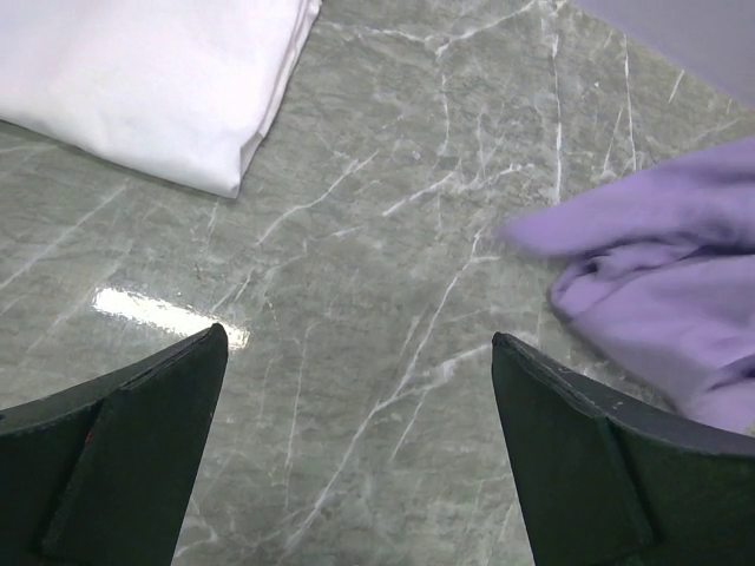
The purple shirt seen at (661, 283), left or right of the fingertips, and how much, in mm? right: 223 mm
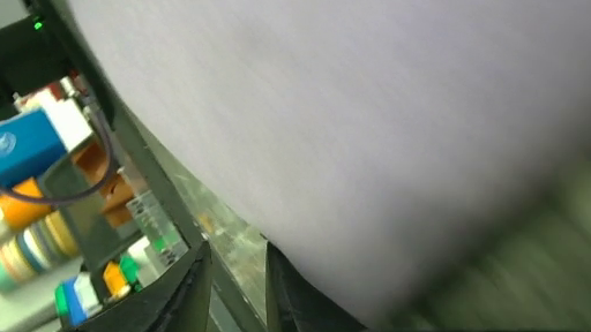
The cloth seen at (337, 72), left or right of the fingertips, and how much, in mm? right: 17 mm
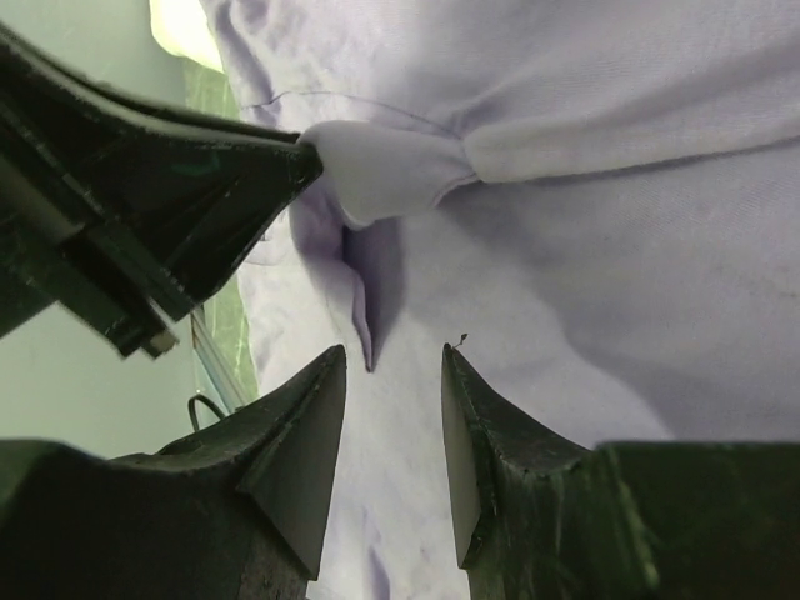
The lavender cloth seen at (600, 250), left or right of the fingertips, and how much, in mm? right: 61 mm
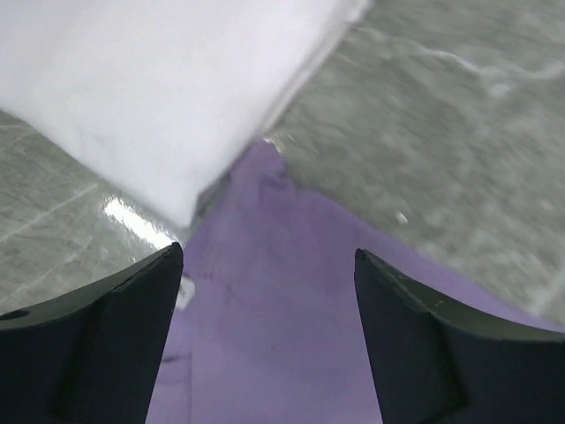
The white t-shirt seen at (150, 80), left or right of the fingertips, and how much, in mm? left: 75 mm
